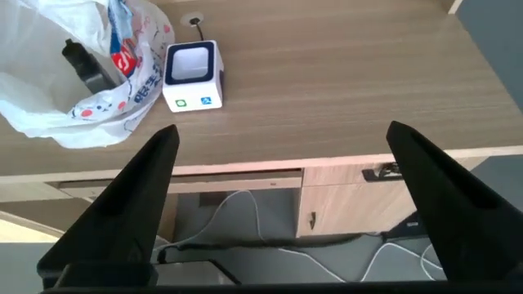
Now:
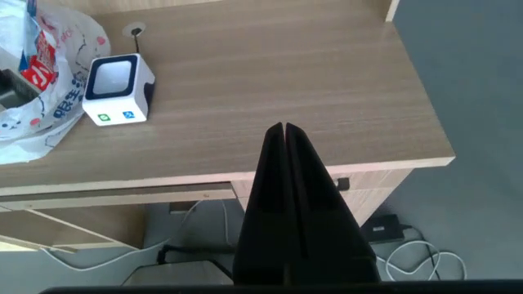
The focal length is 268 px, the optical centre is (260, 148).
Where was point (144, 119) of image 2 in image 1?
[220, 105]
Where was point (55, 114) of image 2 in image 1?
[136, 99]
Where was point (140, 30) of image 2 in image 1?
[198, 20]
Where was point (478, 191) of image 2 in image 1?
[510, 189]
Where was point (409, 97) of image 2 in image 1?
[484, 87]
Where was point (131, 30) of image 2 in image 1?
[190, 20]
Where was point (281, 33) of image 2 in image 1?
[343, 24]
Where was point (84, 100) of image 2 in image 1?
[164, 85]
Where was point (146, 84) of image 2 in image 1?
[220, 71]
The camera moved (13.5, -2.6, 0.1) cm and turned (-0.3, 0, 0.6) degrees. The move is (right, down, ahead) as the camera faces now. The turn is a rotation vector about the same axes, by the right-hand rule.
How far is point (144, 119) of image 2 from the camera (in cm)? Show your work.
Match in image 1: (220, 105)
Lens distortion: small
Without the rotation = (220, 105) rotated by (0.3, 0, -0.6) degrees = (220, 104)
Shift in x = 220 - 144 = 76 px
Pixels from centre = 220 - 260 = -40 px
Depth = (focal length * move right - pixels from centre * move ahead) / shift = (268 * 13.5 - (-40) * 0.1) / 76 = (3618 - (-4)) / 76 = 3622 / 76 = 47.7 cm
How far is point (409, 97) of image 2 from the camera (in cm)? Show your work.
Match in image 1: (484, 87)
Lens distortion: small
Without the rotation = (484, 87) rotated by (0.3, 0, -0.6) degrees = (484, 83)
Shift in x = 484 - 409 = 75 px
Pixels from centre = 484 - 260 = 224 px
Depth = (focal length * move right - pixels from centre * move ahead) / shift = (268 * 13.5 - 224 * 0.1) / 75 = (3618 - 22.4) / 75 = 3595.6 / 75 = 47.9 cm
